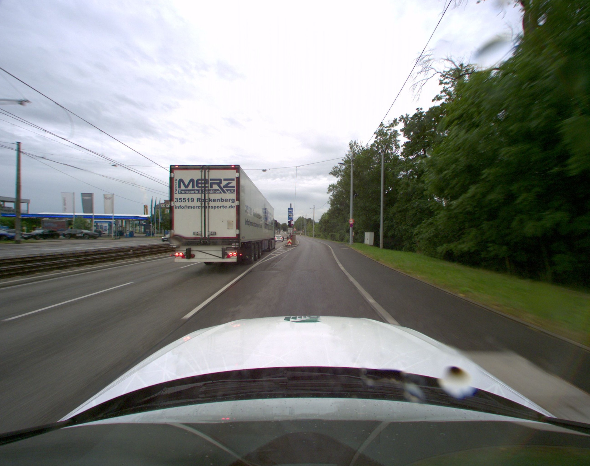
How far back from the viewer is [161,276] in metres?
8.19

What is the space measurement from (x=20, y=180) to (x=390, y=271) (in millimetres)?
39410

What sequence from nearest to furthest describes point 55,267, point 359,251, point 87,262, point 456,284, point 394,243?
point 456,284
point 55,267
point 87,262
point 359,251
point 394,243

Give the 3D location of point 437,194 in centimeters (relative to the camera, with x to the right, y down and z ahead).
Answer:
(755, -199, 1151)

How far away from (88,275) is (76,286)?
2450mm

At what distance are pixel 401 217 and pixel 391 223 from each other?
2.34 m

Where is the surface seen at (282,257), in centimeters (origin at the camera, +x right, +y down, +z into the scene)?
(-83, 156, 1454)

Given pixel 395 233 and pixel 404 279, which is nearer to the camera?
pixel 404 279

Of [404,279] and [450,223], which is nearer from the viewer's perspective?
[404,279]

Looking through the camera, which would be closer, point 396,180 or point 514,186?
point 514,186

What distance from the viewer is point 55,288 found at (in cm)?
672

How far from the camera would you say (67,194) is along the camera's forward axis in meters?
39.9

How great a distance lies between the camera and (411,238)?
2443 cm

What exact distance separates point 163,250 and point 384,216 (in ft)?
72.7

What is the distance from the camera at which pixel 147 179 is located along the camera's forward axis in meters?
7.49

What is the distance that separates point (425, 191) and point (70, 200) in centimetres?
5511

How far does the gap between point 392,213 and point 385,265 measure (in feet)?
62.1

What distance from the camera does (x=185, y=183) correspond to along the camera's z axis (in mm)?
7562

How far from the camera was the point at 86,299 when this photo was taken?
17.7 ft

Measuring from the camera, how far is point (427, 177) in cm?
1102

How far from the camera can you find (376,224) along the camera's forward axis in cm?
3047

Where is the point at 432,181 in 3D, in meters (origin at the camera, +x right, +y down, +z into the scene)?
(6.57, -2.43, 10.41)

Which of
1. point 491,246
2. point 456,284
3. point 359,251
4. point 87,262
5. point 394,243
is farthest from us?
point 394,243
